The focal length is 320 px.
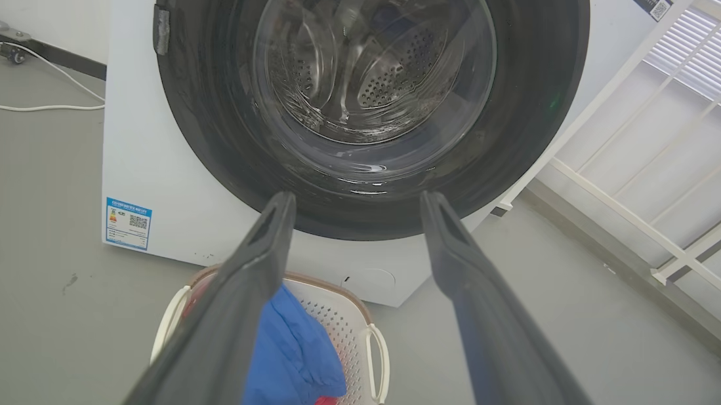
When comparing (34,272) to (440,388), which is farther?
(440,388)

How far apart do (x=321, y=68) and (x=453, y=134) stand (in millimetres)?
207

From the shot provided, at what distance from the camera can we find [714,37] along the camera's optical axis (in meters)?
1.254

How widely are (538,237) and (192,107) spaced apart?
4.842 feet

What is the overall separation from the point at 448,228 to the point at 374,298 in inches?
26.42

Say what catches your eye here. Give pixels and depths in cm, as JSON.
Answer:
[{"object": "door", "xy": [374, 59], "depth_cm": 42.5}, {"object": "white railing", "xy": [666, 152], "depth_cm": 148.0}]

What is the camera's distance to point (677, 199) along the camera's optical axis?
4.910 feet

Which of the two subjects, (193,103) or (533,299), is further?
(533,299)

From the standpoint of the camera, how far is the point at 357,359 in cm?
53.4

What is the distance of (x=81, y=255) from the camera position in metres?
0.553

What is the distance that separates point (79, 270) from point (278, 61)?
491 mm

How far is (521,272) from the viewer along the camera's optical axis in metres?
1.166

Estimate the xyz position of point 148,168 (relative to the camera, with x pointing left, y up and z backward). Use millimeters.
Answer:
(310, 49, -463)

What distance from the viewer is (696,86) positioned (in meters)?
1.343

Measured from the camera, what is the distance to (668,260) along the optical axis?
1614mm

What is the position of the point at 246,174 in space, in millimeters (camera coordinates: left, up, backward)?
(158, 38, -441)

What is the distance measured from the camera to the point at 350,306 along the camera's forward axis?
567 millimetres
